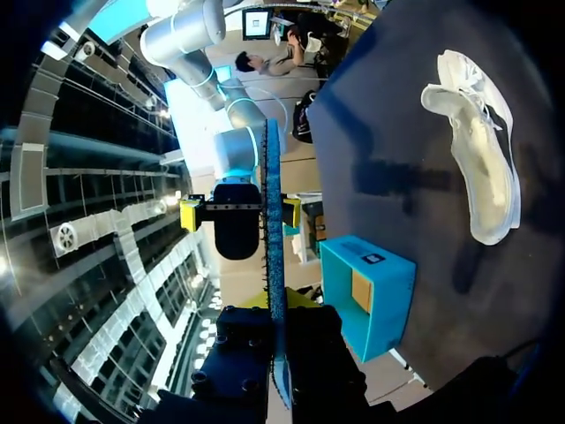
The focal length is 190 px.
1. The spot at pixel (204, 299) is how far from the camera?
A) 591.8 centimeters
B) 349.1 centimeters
A) 591.8 centimeters
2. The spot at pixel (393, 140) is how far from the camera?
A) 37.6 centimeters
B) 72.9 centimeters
A) 37.6 centimeters
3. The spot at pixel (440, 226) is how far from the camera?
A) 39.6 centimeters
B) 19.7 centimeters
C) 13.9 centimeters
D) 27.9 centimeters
D) 27.9 centimeters
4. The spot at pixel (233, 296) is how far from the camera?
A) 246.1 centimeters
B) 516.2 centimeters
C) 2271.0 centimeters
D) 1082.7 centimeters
A) 246.1 centimeters
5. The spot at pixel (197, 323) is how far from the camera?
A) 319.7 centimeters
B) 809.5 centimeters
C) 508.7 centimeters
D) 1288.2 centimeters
C) 508.7 centimeters
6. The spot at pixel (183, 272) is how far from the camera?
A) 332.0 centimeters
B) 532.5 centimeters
B) 532.5 centimeters
